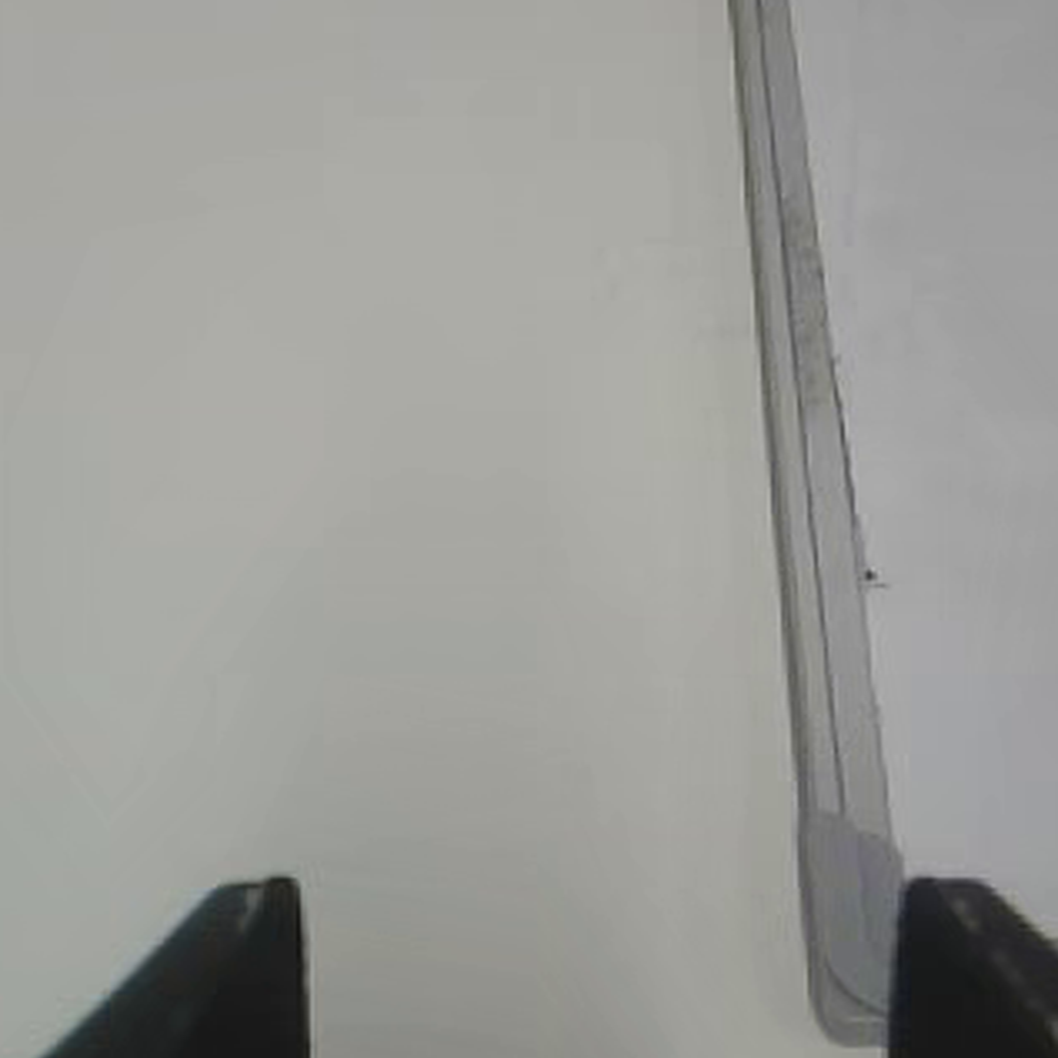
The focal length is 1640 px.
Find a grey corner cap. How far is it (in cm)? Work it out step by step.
Position in the image: (852, 869)
Edges: (851, 826), (851, 1042)
Size in pixels = 1042 - 826 = 216 px
Physical size ~ 4.9 cm
Depth = focal length * physical size / size in pixels = 1640 * 4.9 / 216 = 37.2 cm
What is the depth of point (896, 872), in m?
0.37
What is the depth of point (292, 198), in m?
0.54
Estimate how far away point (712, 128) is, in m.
0.54
